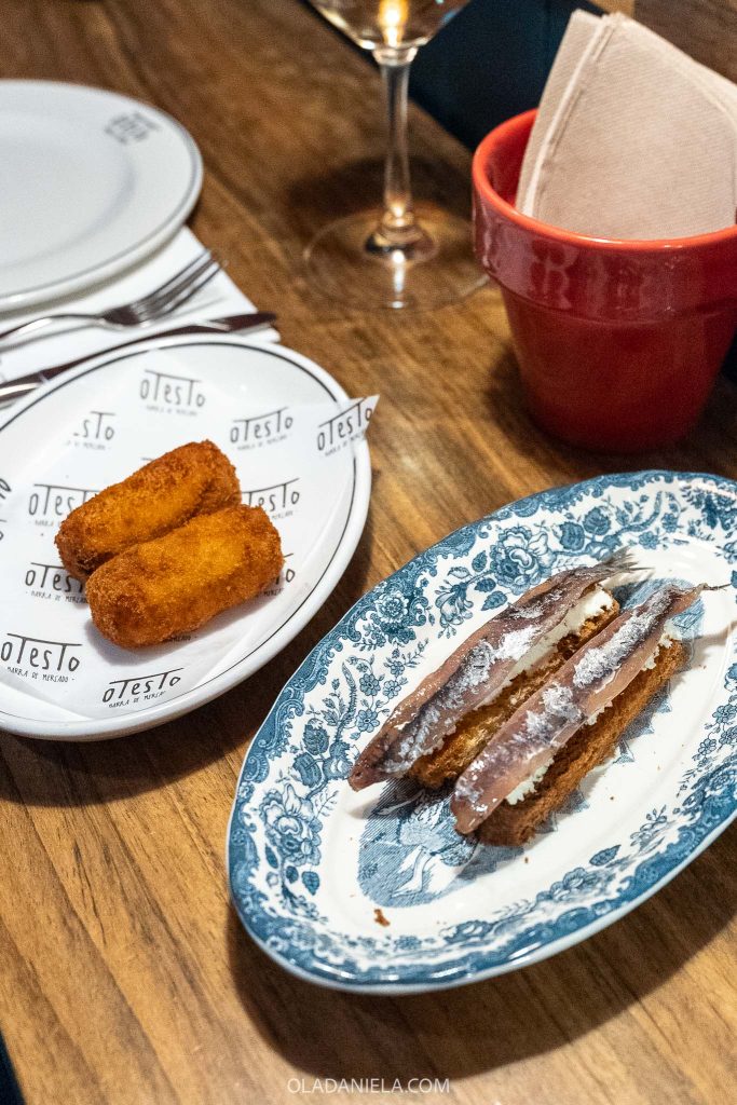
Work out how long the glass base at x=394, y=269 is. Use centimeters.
Around 7.1 centimeters.
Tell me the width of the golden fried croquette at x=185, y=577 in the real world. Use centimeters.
Around 2.9 centimeters.
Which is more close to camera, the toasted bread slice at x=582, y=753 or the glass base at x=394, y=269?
The toasted bread slice.
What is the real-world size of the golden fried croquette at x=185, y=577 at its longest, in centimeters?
Around 6.3 centimeters.
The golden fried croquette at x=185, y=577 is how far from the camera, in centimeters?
Around 50.2 centimeters.
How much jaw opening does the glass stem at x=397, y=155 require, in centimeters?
Around 0.8 centimeters.
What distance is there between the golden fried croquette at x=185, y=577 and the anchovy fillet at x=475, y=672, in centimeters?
Around 10.3 centimeters.
